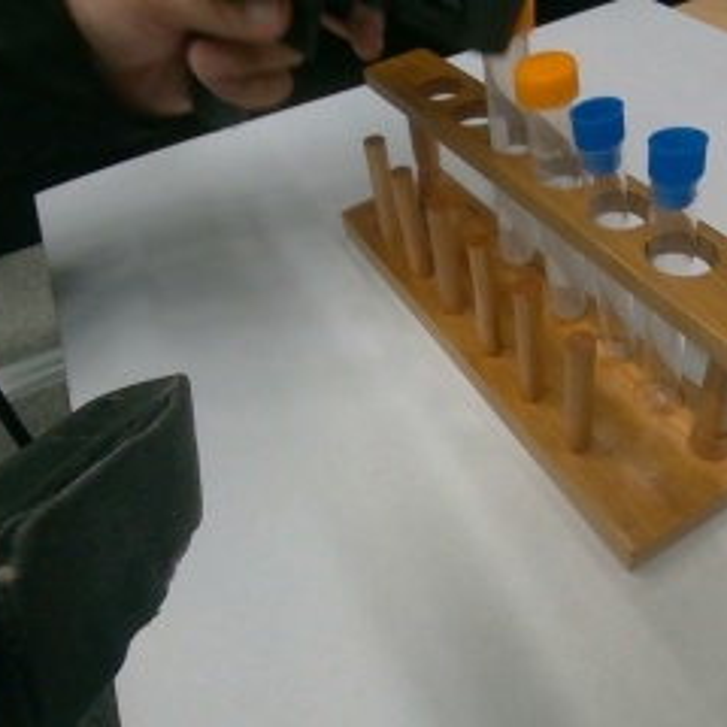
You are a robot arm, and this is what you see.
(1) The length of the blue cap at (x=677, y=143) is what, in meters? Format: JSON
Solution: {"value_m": 0.022}
